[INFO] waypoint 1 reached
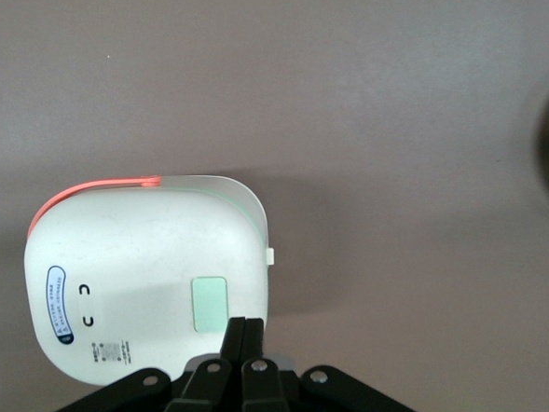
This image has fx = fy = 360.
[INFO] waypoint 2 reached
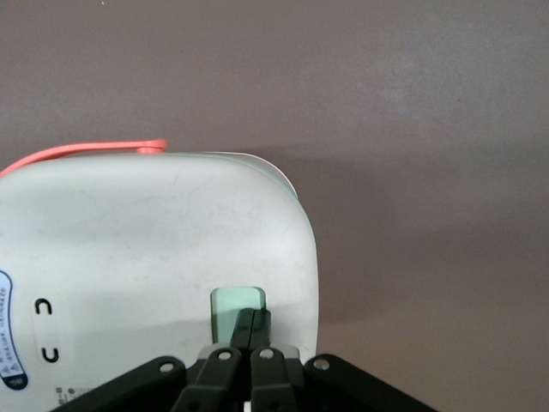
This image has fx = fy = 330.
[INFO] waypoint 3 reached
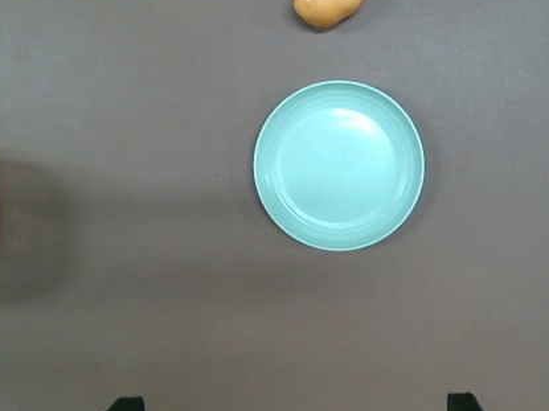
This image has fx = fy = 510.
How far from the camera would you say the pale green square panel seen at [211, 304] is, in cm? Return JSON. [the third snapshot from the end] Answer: {"value_cm": 27.6}
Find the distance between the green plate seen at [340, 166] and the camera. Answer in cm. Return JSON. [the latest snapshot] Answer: {"value_cm": 60.2}
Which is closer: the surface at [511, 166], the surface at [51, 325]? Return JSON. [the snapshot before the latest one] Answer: {"value": "surface at [51, 325]"}
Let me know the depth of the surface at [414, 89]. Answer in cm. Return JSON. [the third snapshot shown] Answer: {"value_cm": 58.3}
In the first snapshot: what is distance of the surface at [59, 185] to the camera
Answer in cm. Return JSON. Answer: {"value_cm": 43.8}
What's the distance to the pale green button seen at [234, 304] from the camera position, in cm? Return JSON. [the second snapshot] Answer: {"value_cm": 15.8}
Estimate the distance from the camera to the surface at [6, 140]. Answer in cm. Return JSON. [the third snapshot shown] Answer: {"value_cm": 66.8}
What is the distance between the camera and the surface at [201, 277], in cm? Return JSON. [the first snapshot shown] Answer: {"value_cm": 27.1}
